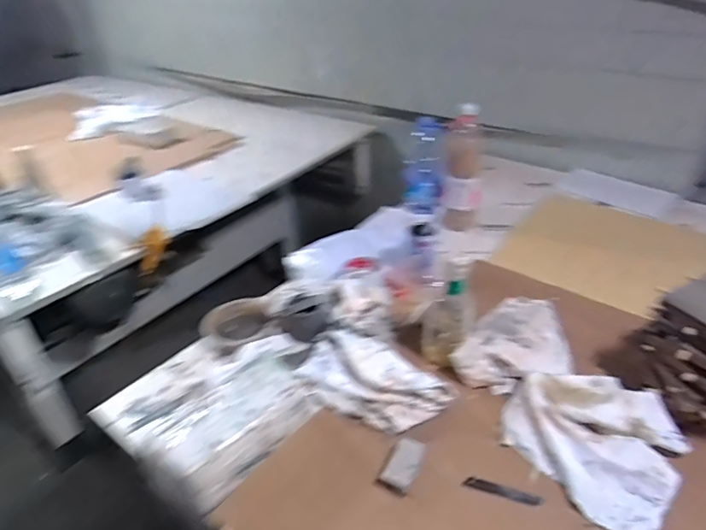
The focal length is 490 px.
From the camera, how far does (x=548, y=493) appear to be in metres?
0.640

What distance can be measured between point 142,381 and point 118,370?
1.124 meters

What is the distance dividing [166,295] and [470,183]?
4.032ft

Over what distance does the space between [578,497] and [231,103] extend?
89.70 inches

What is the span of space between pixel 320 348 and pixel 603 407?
1.445 ft

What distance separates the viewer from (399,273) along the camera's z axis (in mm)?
1150

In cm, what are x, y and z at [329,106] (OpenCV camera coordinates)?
(-9.9, -68.4, 211.2)

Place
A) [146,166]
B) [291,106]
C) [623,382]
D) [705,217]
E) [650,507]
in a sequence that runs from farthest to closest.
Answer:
[291,106], [146,166], [705,217], [623,382], [650,507]

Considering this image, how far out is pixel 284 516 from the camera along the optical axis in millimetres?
695

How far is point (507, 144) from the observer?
161.4 cm

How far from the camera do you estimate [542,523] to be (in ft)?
2.047

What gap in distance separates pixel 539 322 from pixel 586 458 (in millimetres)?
272

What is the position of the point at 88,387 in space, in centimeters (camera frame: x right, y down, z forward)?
(-95.5, 44.2, 176.7)

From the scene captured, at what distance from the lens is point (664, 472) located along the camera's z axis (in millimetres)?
648

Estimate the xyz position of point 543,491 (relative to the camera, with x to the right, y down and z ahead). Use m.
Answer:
(0.250, 0.298, 0.643)

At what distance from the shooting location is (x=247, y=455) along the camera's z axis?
0.667m

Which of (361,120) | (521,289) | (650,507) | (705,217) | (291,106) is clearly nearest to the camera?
(650,507)

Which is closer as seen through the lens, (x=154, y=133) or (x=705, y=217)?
(x=705, y=217)

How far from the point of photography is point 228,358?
900mm

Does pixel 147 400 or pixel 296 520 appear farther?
pixel 147 400

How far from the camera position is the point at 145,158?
5.810 ft

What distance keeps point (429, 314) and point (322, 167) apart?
5.354 ft

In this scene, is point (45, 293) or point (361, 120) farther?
point (361, 120)
